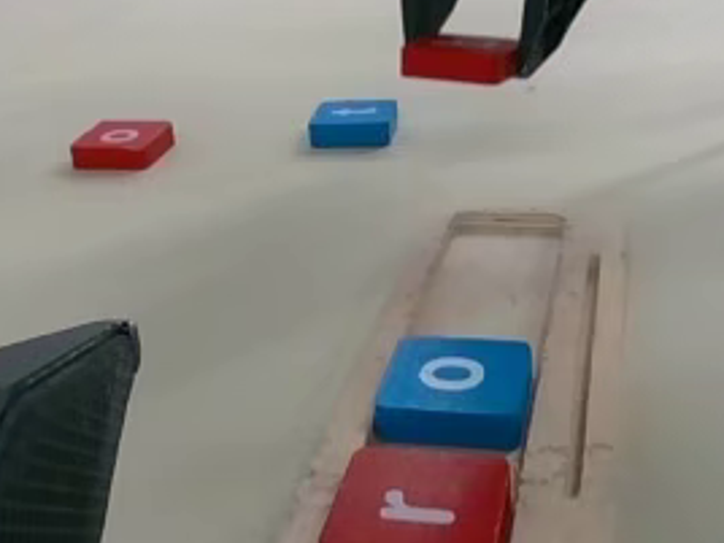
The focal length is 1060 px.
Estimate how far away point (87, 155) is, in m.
0.395
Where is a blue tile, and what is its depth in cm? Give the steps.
Pixel: (352, 122)
Opposite edges: (309, 125), (395, 125)
Apparent size = 395 − 309 = 86 px
Physical size ≈ 3.3 cm
Distance = focal length × physical size ÷ apparent size = 1060 × 3.3 ÷ 86 = 40.7 cm
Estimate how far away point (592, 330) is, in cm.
25.6
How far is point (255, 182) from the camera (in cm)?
37.5
